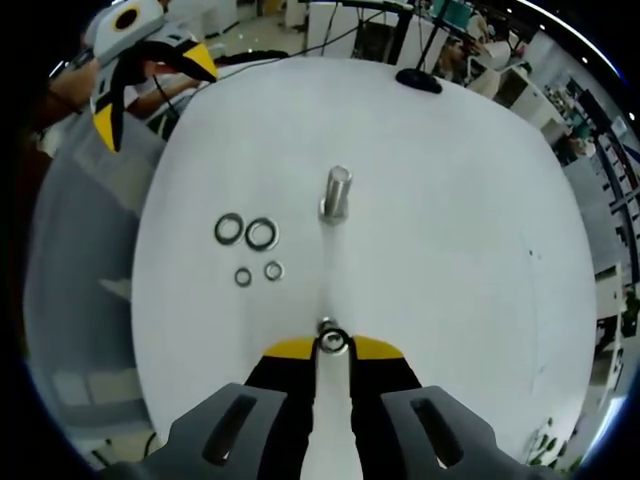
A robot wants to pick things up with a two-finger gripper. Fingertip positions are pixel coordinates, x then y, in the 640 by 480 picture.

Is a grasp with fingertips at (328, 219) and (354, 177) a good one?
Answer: Yes

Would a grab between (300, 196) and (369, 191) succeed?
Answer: Yes

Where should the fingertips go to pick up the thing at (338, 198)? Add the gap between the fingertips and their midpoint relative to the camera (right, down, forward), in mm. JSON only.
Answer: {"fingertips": [[313, 191], [358, 202]], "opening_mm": 41, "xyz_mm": [7, -41, 183]}

